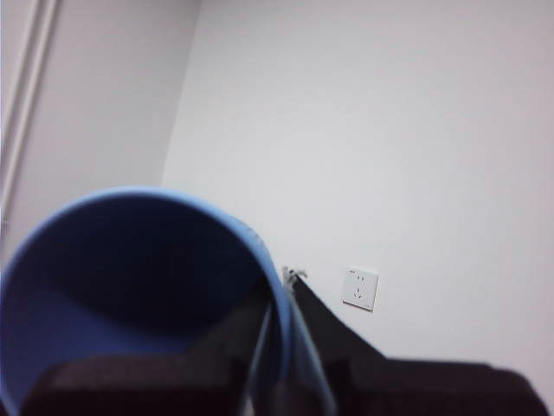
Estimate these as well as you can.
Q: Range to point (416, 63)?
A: Looks like 1036 mm.
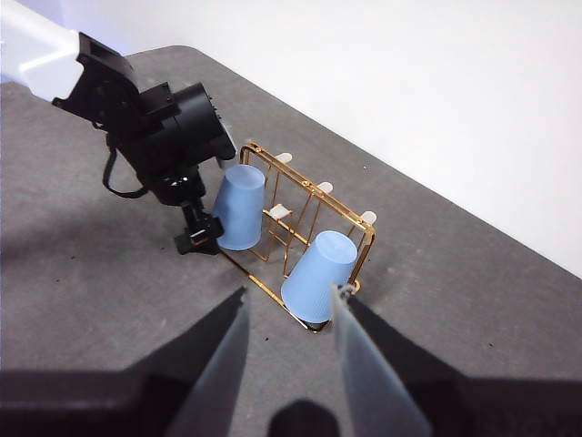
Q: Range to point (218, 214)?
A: Looks like 567 mm.
